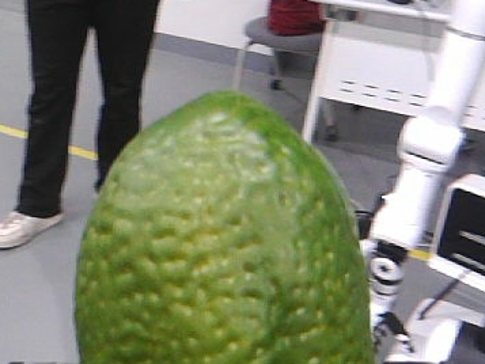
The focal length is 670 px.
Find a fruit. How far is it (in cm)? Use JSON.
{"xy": [223, 321], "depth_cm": 10.1}
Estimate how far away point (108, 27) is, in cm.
224.0
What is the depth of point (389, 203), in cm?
132.8
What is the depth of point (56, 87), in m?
2.288
